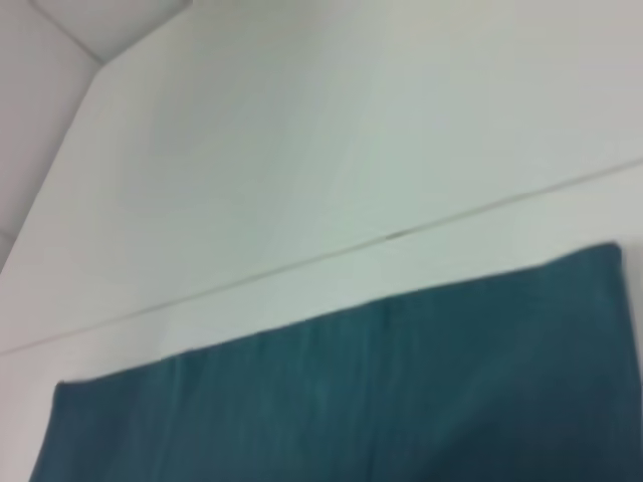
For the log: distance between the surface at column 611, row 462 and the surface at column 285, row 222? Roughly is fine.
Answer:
I get 0.33 metres.
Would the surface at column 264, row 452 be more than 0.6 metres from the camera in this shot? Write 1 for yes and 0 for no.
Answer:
0
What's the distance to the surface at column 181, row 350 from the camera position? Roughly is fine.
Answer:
Somewhere near 0.53 metres.
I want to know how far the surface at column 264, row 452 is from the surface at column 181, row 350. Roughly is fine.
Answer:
That's roughly 0.15 metres.
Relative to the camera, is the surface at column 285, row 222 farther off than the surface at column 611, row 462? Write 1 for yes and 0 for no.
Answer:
1
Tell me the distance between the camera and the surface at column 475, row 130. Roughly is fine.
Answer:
Depth: 0.44 metres.
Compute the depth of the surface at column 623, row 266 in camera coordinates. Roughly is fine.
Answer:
It's roughly 0.32 metres from the lens.
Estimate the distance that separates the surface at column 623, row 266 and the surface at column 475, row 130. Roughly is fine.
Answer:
About 0.16 metres, straight-line.
